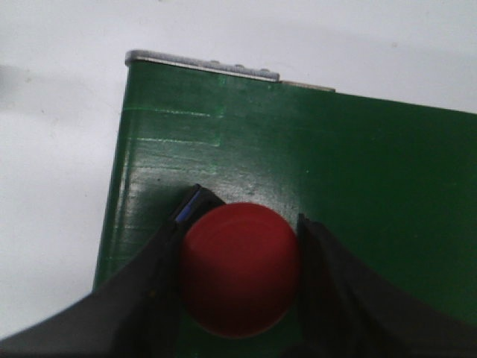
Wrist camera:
> Estimate the red button at pixel 239,272's real width, not how big it looks in the image. I need it in millimetres.
37 mm
> Checking: how far is the red button at pixel 239,272 from my camera right now (millimetres)?
106 mm
